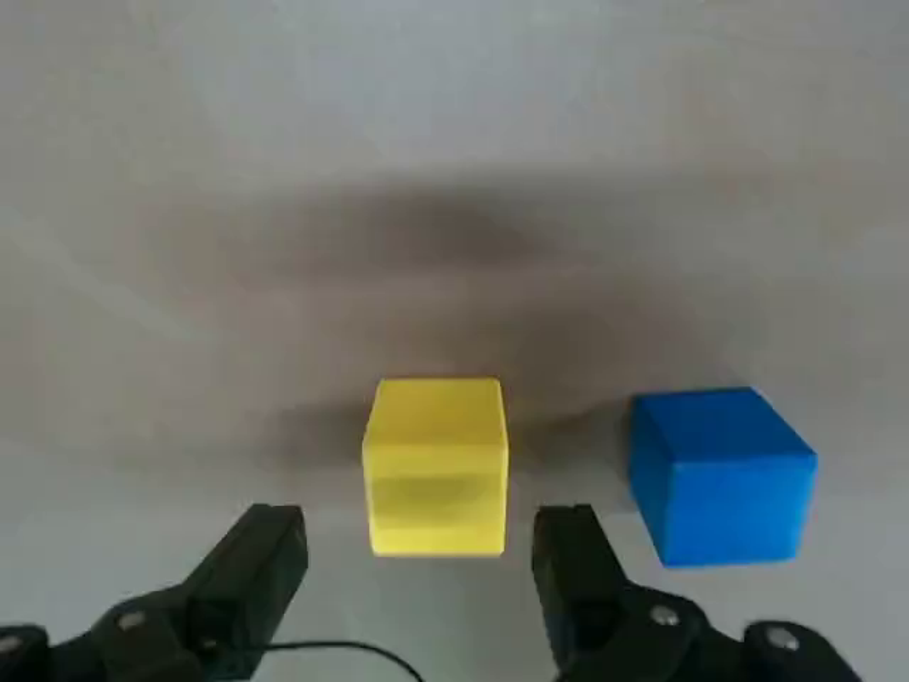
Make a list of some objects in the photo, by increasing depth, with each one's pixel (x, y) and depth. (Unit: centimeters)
1. yellow cube: [435, 452]; 18.1 cm
2. blue cube: [717, 476]; 18.5 cm

